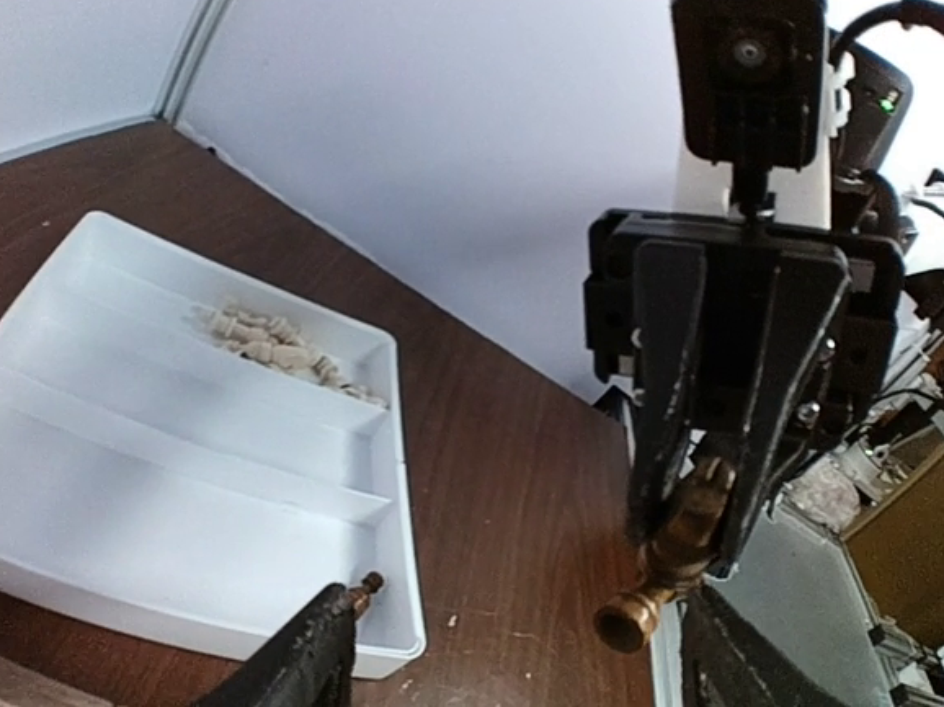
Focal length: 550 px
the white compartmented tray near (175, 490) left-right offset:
left 19 centimeters
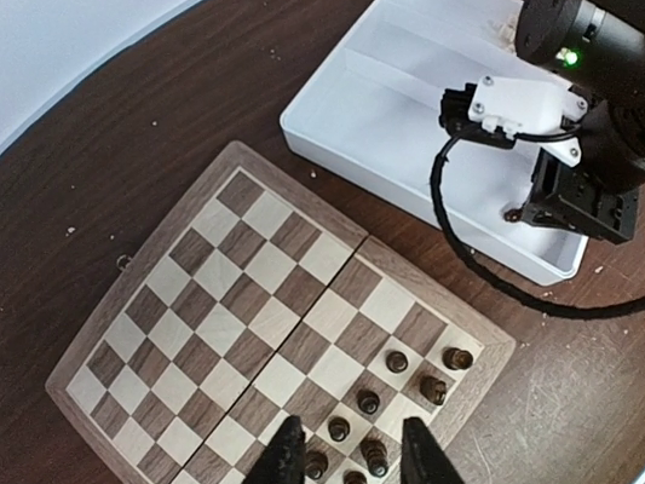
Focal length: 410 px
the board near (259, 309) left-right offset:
left 7 centimeters
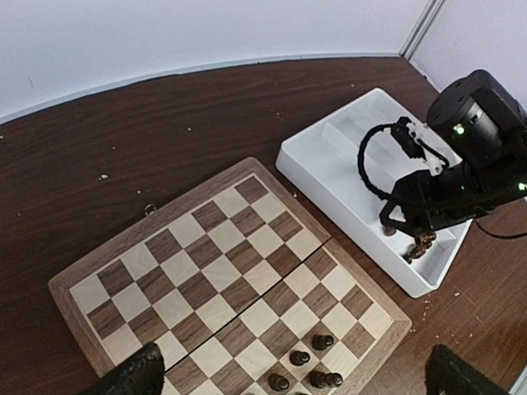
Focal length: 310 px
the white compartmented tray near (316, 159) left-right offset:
right 3 centimeters
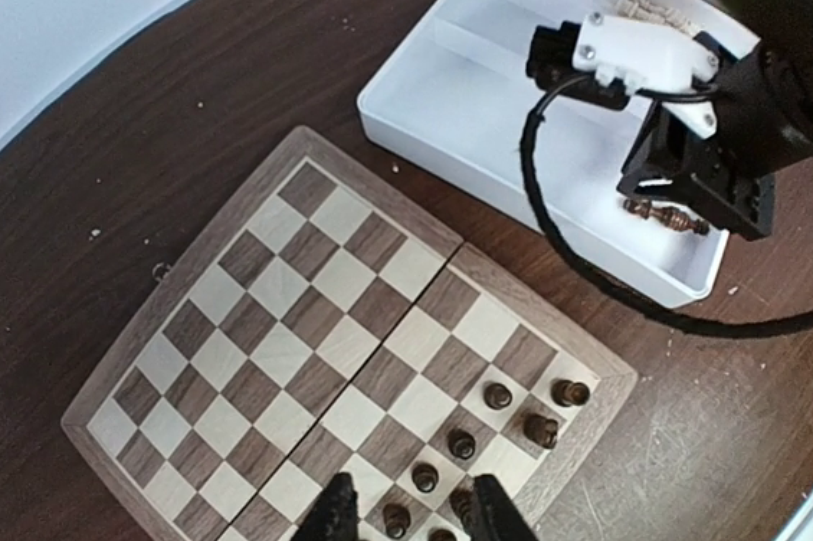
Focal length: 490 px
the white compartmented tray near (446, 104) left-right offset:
right 2 centimeters
